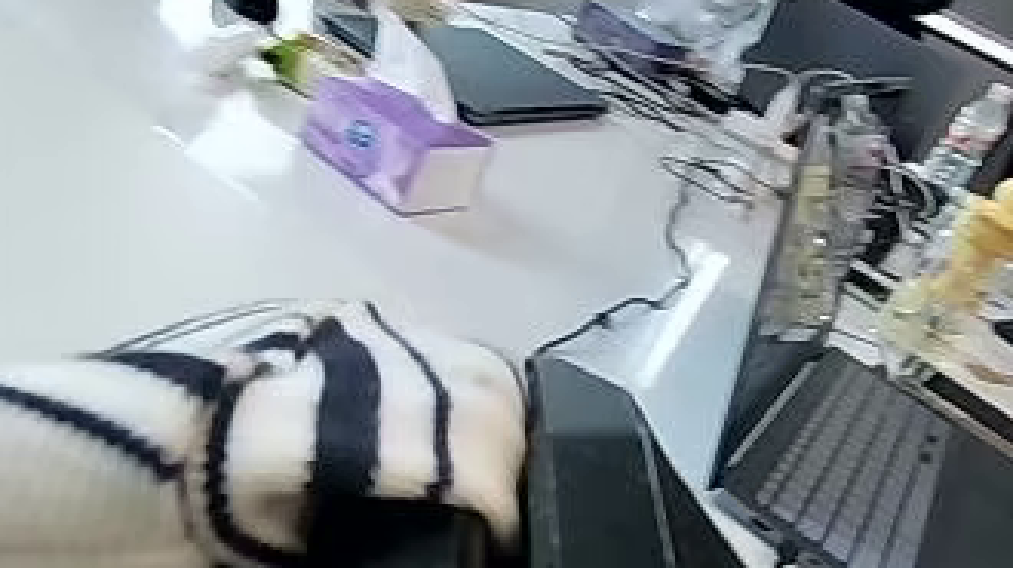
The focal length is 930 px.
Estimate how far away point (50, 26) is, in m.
0.758
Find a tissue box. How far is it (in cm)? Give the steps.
Location: (422, 164)
Edges: (315, 104), (474, 191)
Size in the image = sqrt((474 - 315)^2 + (191 - 104)^2) = 181 px
Physical size ≈ 14.8 cm
Distance from the camera = focal length * physical size / size in the image = 930 * 14.8 / 181 = 76.0 cm
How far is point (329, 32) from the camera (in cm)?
107.3
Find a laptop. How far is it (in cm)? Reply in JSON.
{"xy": [891, 489], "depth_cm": 68.7}
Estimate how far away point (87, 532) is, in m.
0.070
